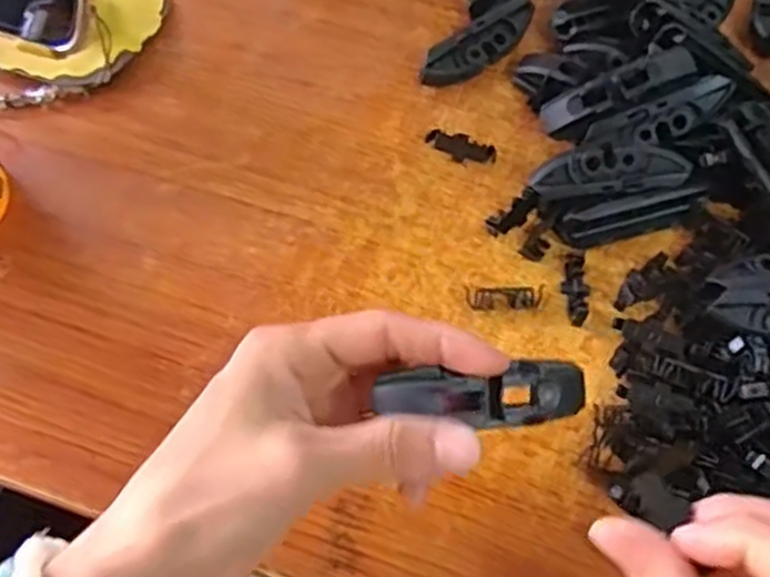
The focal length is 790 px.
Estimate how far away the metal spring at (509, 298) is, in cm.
36.1
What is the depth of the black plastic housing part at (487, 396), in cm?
25.6
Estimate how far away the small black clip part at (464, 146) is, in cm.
39.3
